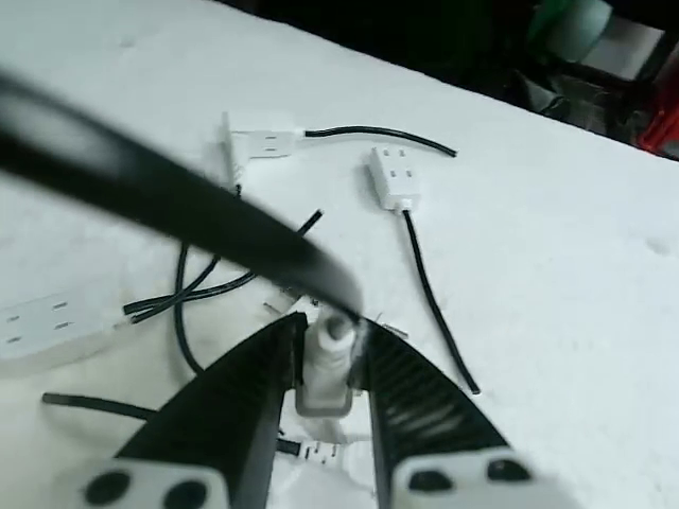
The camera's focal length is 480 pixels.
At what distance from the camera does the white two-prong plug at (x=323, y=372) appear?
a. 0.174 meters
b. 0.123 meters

b

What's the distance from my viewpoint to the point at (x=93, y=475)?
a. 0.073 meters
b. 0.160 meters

a

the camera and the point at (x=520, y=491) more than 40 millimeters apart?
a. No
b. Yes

b

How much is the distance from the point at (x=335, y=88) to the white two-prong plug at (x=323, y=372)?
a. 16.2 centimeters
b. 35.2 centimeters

b

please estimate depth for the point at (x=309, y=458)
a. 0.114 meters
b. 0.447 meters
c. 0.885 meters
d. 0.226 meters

d

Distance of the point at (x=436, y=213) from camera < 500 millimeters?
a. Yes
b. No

a

